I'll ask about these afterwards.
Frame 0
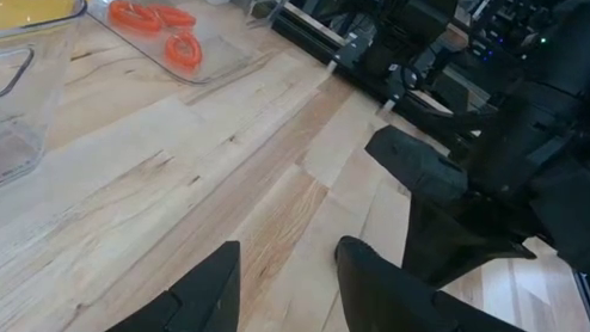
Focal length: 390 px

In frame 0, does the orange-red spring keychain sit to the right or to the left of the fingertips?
left
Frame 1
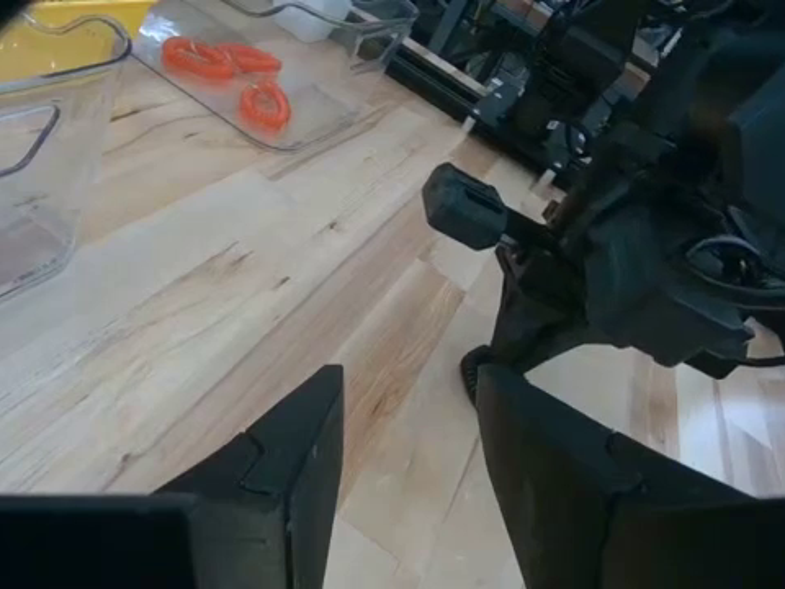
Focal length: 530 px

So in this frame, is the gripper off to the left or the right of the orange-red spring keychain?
right
